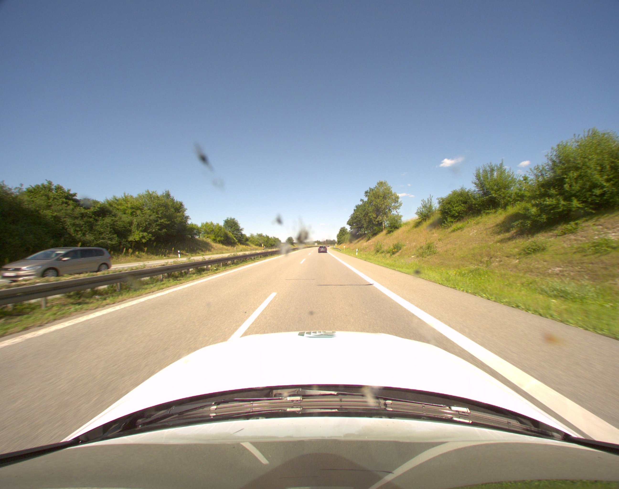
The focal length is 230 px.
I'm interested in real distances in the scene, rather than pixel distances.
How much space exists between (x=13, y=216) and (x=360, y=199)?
185 ft

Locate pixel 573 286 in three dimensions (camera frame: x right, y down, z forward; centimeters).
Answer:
(776, 129, 692)

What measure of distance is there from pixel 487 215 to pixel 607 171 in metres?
9.54

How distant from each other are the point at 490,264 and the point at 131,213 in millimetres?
40632

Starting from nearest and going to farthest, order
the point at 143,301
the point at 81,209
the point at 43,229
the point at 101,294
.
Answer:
the point at 143,301, the point at 101,294, the point at 43,229, the point at 81,209

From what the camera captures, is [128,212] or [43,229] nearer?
[43,229]

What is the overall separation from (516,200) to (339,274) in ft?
49.4

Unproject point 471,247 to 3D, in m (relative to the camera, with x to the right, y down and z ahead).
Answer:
(10.52, 0.28, 15.46)

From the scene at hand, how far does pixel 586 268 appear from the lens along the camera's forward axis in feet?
26.5

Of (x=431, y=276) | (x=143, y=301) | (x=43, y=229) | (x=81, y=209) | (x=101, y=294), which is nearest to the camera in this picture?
(x=143, y=301)

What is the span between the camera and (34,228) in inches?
756

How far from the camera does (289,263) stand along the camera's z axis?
1883 cm

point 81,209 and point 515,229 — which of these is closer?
point 515,229

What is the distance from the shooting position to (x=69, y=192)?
24769 mm

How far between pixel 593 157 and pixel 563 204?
2104mm

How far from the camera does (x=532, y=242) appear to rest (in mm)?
10724

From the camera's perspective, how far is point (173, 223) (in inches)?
1564

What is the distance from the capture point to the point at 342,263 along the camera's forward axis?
18941 millimetres

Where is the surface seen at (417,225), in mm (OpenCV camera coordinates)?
(14851, -2575, 33292)

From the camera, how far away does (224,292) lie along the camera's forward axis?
741 cm

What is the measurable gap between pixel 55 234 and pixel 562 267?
36061 mm

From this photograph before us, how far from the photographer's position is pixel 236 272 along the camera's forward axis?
12664mm
